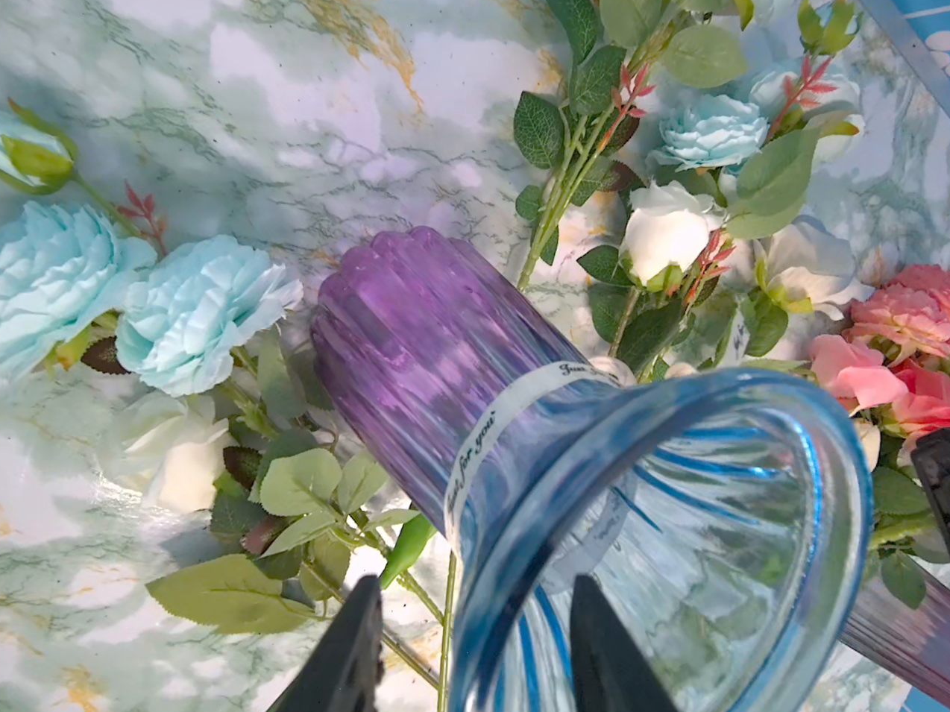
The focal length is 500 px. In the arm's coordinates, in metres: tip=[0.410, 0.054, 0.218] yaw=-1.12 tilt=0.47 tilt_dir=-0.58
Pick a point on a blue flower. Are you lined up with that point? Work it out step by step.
Blue flower: pixel (215, 292)
Where the gripper would land: (466, 602)
Gap right in the image ≈ -0.047 m
Gap up in the image ≈ 0.035 m
Image right, in the arm's axes = (cos(yaw), sin(yaw)) = (cos(-1.12), sin(-1.12)) = (0.436, -0.900)
Image up, in the arm's axes = (-sin(yaw), cos(yaw)) = (0.900, 0.436)
Move = gap right * image right + gap up * image up = -0.047 * (0.436, -0.900) + 0.035 * (0.900, 0.436) = (0.011, 0.058) m
New position = tip + move = (0.410, 0.054) + (0.011, 0.058) = (0.421, 0.112) m
Length of the move = sqrt(0.011^2 + 0.058^2) = 0.059 m
Lined up (within 0.02 m)? 0.059 >= 0.02, so no
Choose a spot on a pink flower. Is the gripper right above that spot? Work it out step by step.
Pink flower: pixel (847, 367)
Where the gripper would land: (466, 602)
Gap right in the image ≈ 0.404 m
Gap up in the image ≈ -0.059 m, after correcting for the viewing angle (in raw pixels, the point is above the landing spot)
Image right, in the arm's axes = (cos(yaw), sin(yaw)) = (cos(-1.12), sin(-1.12)) = (0.436, -0.900)
Image up, in the arm's axes = (-sin(yaw), cos(yaw)) = (0.900, 0.436)
Move = gap right * image right + gap up * image up = 0.404 * (0.436, -0.900) + (-0.059) * (0.900, 0.436) = (0.123, -0.389) m
New position = tip + move = (0.410, 0.054) + (0.123, -0.389) = (0.533, -0.335) m
Length of the move = sqrt(0.123^2 + (-0.389)^2) = 0.408 m
Lined up (within 0.02 m)? 0.408 >= 0.02, so no
